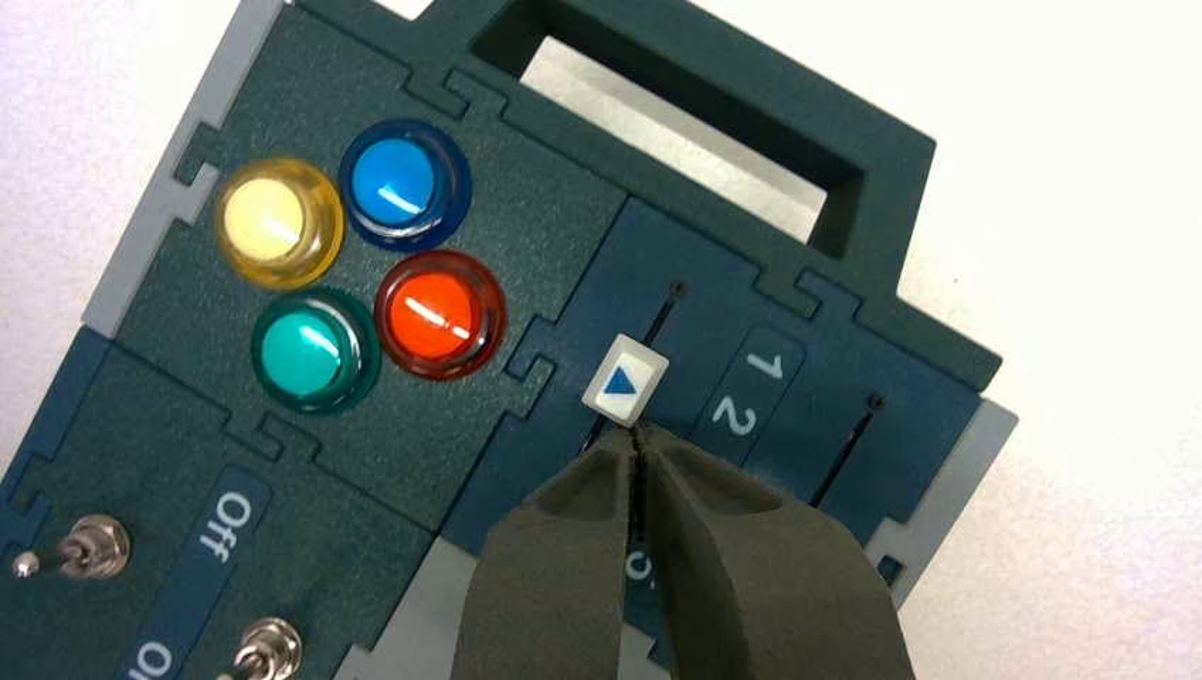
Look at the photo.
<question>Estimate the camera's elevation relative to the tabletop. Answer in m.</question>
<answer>The lens's height over the tabletop is 0.236 m.</answer>
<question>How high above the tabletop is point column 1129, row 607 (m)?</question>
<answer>Relative to the tabletop, the height of point column 1129, row 607 is 0.000 m.</answer>
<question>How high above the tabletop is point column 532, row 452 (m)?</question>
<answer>Relative to the tabletop, the height of point column 532, row 452 is 0.087 m.</answer>
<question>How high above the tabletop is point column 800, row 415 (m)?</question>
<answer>Point column 800, row 415 is 0.087 m above the tabletop.</answer>
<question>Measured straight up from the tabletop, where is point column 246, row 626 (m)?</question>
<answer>Relative to the tabletop, the height of point column 246, row 626 is 0.087 m.</answer>
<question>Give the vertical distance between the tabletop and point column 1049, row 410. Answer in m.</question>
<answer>Measured up from the tabletop, point column 1049, row 410 is at 0.000 m.</answer>
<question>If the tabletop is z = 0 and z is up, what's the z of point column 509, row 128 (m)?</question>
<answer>Point column 509, row 128 is 0.087 m above the tabletop.</answer>
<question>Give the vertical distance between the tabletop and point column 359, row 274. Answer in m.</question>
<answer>Relative to the tabletop, the height of point column 359, row 274 is 0.087 m.</answer>
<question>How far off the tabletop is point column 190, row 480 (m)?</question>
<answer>Measured up from the tabletop, point column 190, row 480 is at 0.087 m.</answer>
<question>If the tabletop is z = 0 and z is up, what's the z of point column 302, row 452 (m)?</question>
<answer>Relative to the tabletop, the height of point column 302, row 452 is 0.087 m.</answer>
